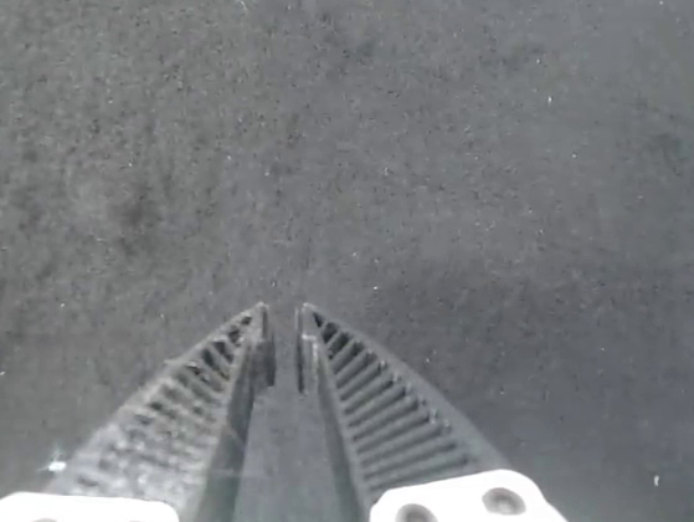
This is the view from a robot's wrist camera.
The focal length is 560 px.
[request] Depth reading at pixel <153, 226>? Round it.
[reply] Measured from the camera, pixel <153, 226> is 17 centimetres away.
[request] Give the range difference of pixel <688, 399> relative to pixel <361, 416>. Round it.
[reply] From the viewpoint, pixel <688, 399> is farther than pixel <361, 416> by approximately 6 centimetres.
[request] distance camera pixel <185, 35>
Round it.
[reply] Looking through the camera, pixel <185, 35> is about 19 centimetres away.
